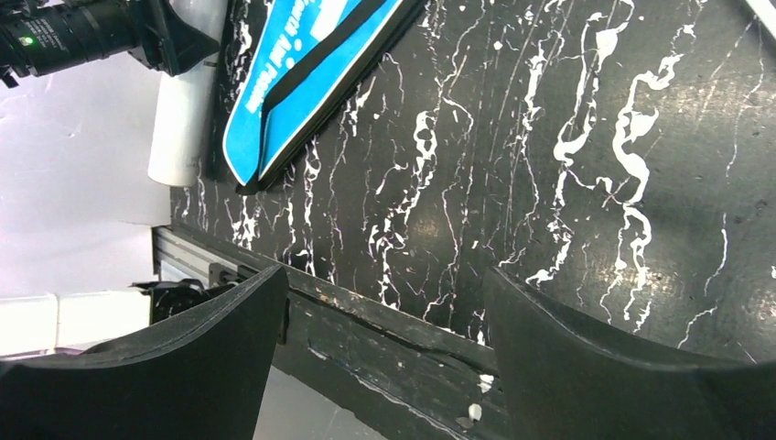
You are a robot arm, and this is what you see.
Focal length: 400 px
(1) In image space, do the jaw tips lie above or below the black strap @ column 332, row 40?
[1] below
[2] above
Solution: [1] below
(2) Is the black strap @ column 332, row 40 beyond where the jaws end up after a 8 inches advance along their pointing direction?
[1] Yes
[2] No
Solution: [1] Yes
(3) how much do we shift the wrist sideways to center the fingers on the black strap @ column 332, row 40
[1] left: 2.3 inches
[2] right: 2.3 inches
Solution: [1] left: 2.3 inches
